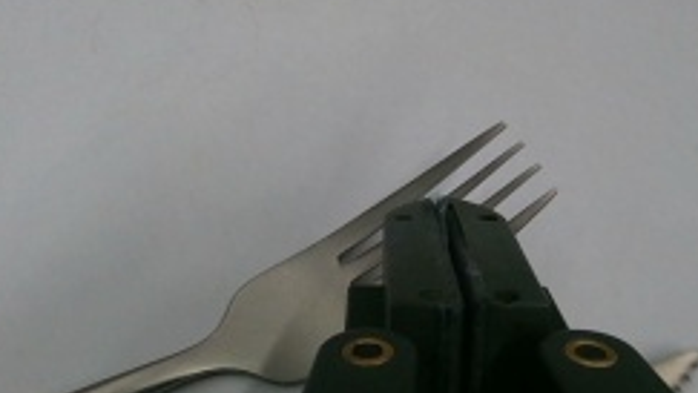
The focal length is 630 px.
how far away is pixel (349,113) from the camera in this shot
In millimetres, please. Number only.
146
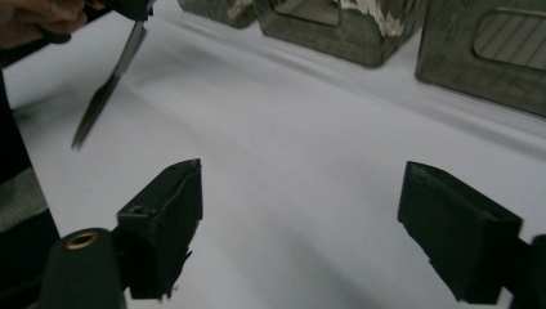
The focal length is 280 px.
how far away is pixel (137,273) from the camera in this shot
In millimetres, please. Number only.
66
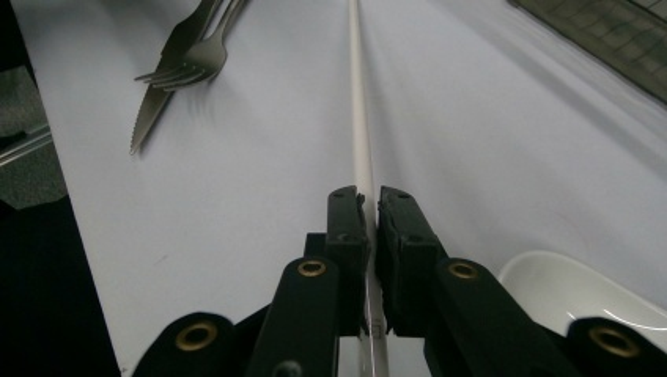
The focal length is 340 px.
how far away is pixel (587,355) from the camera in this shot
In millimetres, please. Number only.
50
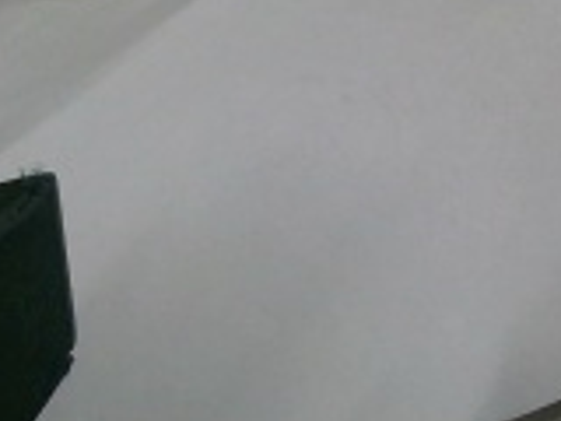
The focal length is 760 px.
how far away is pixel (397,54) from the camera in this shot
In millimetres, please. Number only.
224
